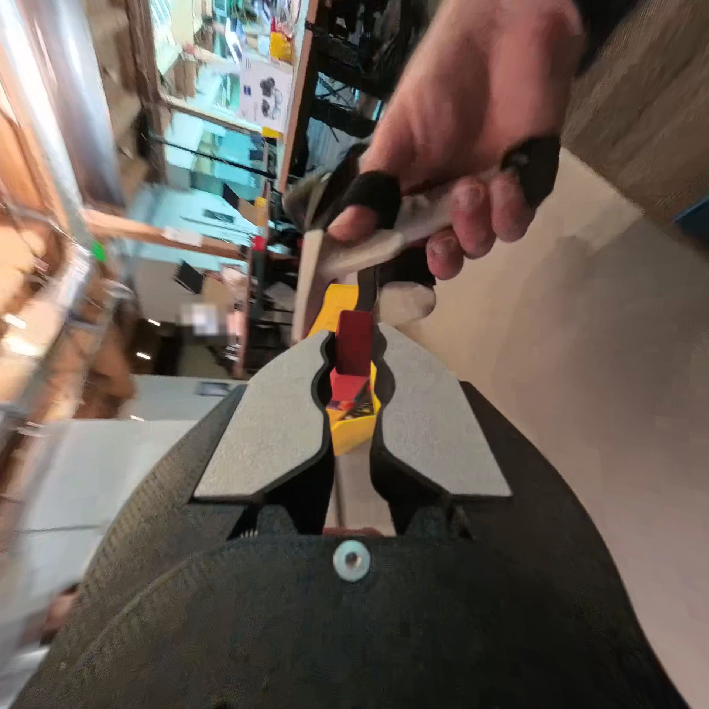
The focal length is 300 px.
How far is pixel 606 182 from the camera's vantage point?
20.0 centimetres

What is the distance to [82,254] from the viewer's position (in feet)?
11.869

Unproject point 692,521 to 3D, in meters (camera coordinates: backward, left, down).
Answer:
(-0.151, -0.172, 0.085)

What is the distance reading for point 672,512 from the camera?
0.518 feet

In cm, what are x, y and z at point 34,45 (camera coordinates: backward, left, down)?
(-262.8, 283.0, -272.6)

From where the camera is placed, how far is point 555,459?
216 millimetres

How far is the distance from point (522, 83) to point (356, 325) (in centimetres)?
14.8

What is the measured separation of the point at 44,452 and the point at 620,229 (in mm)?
5350

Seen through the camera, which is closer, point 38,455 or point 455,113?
point 455,113

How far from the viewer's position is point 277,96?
1.376 metres

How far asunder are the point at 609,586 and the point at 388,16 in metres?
3.431

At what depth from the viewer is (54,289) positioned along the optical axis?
3331mm

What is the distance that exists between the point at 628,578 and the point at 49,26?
4791mm

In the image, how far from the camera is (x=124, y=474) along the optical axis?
394.5 centimetres

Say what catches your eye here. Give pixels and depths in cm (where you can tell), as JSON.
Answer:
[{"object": "yellow bin", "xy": [347, 430]}, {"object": "red block", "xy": [353, 345], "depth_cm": 13.1}, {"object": "pale table", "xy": [575, 383], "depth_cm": 20.8}]

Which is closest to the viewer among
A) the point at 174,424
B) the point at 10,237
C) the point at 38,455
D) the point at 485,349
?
the point at 485,349

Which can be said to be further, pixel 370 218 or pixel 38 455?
pixel 38 455

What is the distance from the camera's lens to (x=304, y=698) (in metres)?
0.037
